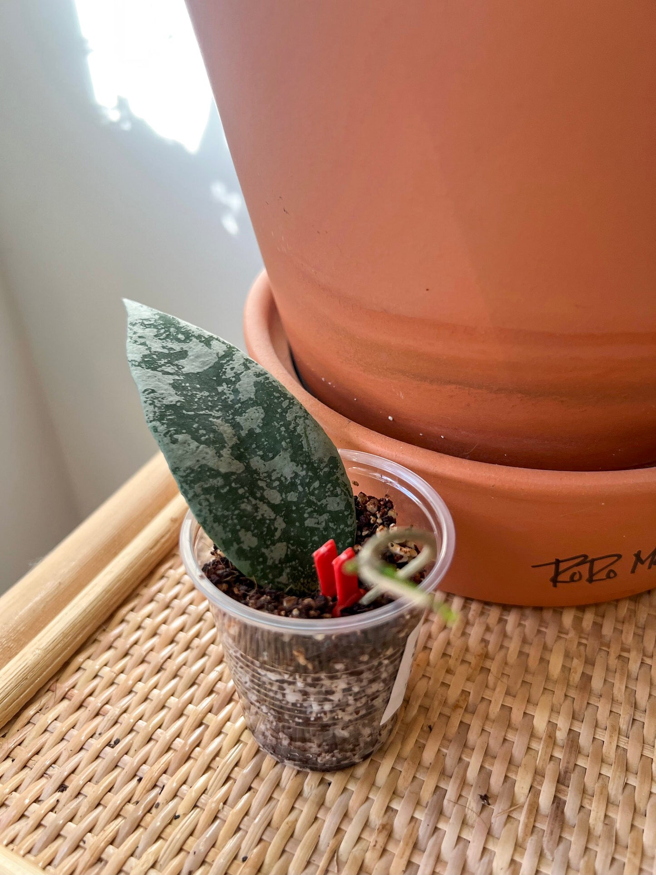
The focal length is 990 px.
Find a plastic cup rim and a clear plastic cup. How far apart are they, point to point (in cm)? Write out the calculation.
Plastic cup rim: pixel (337, 623), depth ~ 23.2 cm
Clear plastic cup: pixel (327, 657), depth ~ 23.9 cm
Offset across the image ~ 1.0 cm
Depth offset = 23.9 - 23.2 = 0.7 cm
Straight-line distance = sqrt(offset across the image**2 + depth offset**2) = sqrt(1.0**2 + 0.7**2) = 1.2 cm
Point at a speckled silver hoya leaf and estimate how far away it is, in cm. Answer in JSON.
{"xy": [240, 451], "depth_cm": 25.2}
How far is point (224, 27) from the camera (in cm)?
23.3
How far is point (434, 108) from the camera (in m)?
0.22
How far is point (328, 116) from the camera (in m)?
0.23
